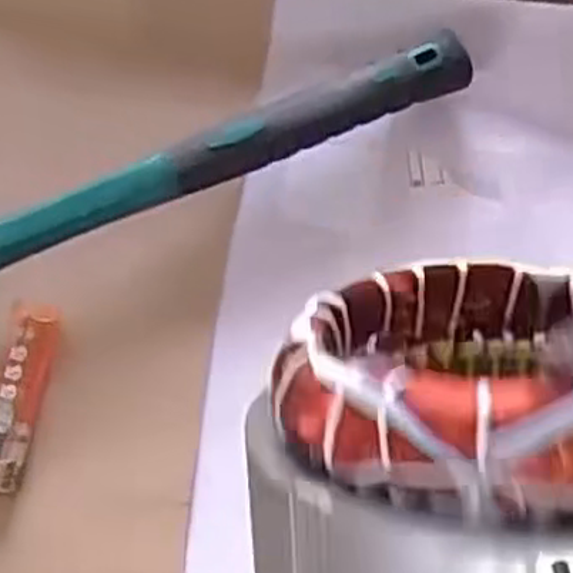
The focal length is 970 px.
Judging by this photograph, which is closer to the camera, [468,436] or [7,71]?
[468,436]

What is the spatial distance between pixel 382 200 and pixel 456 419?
233 mm

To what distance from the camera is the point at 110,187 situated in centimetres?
41.7

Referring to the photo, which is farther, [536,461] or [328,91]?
[328,91]

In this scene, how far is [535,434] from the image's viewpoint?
0.724ft

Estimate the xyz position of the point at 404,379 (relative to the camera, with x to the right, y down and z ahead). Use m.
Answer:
(0.029, 0.023, 0.234)

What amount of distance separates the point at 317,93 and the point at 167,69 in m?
0.08

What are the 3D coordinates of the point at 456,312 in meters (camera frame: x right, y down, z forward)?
(0.059, 0.010, 0.337)

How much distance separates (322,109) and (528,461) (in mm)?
251

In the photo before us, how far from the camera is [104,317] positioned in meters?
0.43

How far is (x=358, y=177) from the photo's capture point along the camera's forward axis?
0.45 meters

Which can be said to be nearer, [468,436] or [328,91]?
[468,436]

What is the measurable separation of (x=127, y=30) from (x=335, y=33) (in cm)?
9.8

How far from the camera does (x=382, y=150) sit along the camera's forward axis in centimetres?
45.4

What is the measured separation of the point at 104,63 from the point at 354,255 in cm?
15.0

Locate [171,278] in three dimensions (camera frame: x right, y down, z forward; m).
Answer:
(-0.052, -0.003, 0.443)

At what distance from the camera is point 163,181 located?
422 millimetres

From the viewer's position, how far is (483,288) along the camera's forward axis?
0.34 meters

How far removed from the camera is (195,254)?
1.455 ft

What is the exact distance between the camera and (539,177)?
45.5 centimetres

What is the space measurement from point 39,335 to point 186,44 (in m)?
0.16
